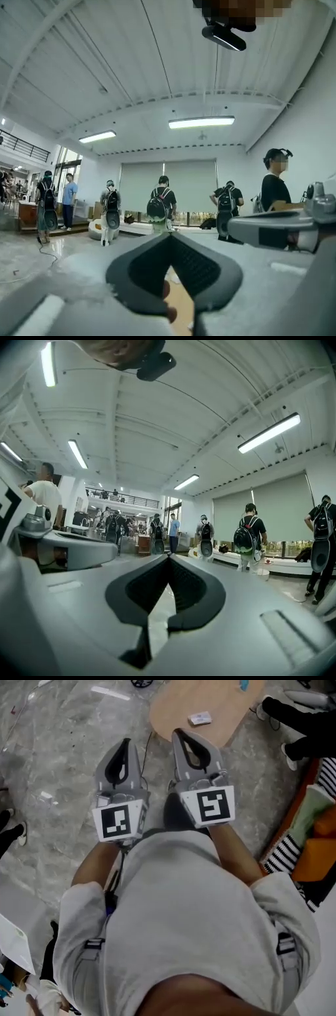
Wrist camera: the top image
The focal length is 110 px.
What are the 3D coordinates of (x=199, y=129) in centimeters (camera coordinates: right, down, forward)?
(75.3, -92.5, 262.3)

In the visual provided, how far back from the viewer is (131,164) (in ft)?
13.296

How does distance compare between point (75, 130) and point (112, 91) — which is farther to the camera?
point (75, 130)

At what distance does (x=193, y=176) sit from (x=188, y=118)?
1995mm

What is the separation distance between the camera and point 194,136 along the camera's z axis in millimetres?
2873

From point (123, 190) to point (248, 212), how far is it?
159.81 inches

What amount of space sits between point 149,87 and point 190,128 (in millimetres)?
1340

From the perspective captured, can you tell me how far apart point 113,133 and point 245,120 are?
9.322ft

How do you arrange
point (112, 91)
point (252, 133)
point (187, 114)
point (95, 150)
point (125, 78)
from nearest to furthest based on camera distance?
point (125, 78), point (112, 91), point (187, 114), point (252, 133), point (95, 150)

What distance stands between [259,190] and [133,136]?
364.0 cm

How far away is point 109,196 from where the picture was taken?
2.287 meters

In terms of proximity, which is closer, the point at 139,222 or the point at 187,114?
the point at 187,114

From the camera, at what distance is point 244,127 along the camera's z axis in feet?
7.549

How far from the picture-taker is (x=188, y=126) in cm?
196.8

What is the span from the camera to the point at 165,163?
12.351 feet

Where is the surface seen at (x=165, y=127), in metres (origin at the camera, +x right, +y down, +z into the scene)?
(-0.051, -0.963, 2.575)

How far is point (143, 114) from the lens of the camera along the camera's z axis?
6.449ft

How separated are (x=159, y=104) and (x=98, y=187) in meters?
3.827

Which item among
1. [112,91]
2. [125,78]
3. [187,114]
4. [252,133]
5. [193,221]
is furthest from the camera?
[193,221]

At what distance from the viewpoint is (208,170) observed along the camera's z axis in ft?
11.057

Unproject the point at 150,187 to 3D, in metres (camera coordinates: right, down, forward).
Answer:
(-0.592, 0.641, 3.652)

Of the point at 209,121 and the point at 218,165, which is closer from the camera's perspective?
the point at 209,121

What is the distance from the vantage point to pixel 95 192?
390.8 cm
